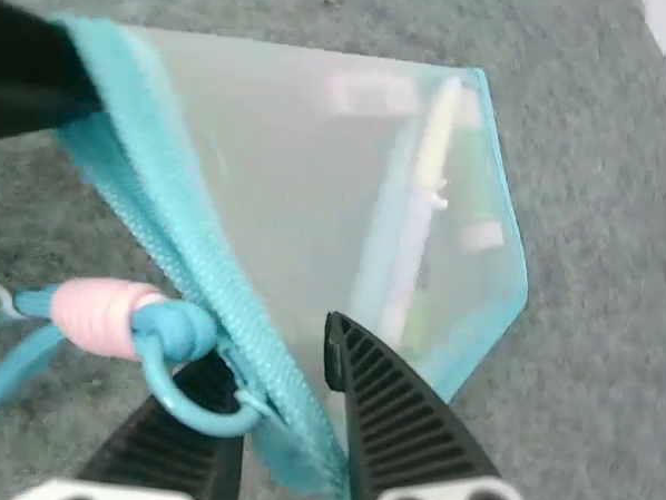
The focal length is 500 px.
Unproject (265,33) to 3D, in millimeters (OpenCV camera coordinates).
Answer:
(-33, -105, 247)

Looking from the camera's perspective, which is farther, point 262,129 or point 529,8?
point 529,8

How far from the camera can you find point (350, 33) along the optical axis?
0.26 meters

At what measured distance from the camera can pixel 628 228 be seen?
0.31 m

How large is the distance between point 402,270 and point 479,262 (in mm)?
46

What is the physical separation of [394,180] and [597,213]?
0.484ft

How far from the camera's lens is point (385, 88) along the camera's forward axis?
0.814 ft

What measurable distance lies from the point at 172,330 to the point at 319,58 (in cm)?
18.4

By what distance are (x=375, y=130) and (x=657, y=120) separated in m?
0.23

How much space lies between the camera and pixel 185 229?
10.0 cm

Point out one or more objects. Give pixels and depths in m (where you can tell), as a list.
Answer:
- zip pull ring [188,405]
- pens [424,211]: 0.243 m

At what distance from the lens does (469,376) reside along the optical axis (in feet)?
0.84

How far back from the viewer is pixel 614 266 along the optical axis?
0.998 ft

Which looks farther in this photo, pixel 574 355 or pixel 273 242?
pixel 574 355

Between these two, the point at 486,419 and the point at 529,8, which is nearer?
the point at 486,419

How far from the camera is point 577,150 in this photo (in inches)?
12.10

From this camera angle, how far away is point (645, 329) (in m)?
0.30

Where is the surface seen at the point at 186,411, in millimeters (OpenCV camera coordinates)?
(-26, 28, 88)
